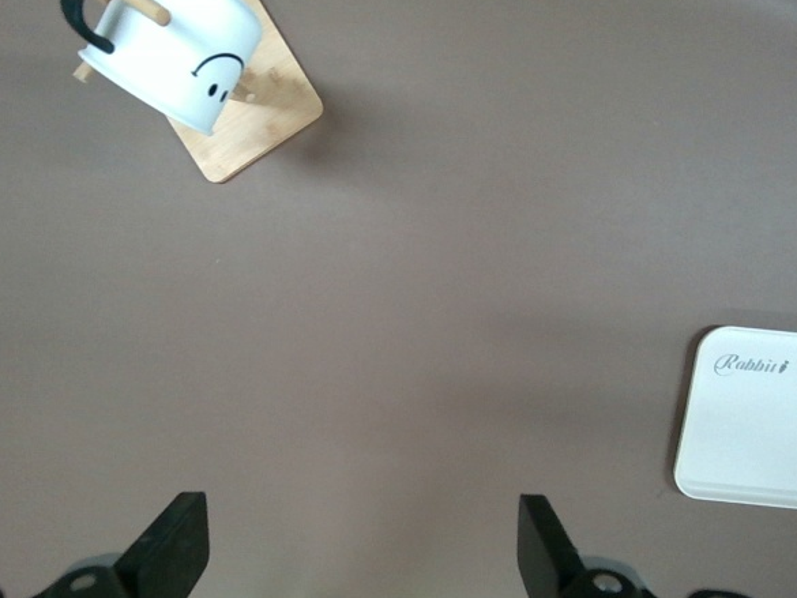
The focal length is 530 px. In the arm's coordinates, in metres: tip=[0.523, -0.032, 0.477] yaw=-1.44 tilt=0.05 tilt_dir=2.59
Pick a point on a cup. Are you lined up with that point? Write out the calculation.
Cup: at (173, 53)
Spot straight below the gripper: (401, 323)
Gap right in the picture ≈ -0.133 m
Gap up in the picture ≈ 0.213 m
Picture right, in the arm's axes = (cos(yaw), sin(yaw)) = (cos(-1.44), sin(-1.44)) = (0.130, -0.991)
Picture up, in the arm's axes = (-sin(yaw), cos(yaw)) = (0.991, 0.130)
Move = gap right × picture right + gap up × picture up = -0.133 × (0.130, -0.991) + 0.213 × (0.991, 0.130) = (0.194, 0.159) m
New position = tip + move = (0.523, -0.032) + (0.194, 0.159) = (0.717, 0.127) m
Length of the move = √(0.194² + 0.159²) = 0.251 m
Lined up (within 0.02 m)? 0.251 ≥ 0.02, so no
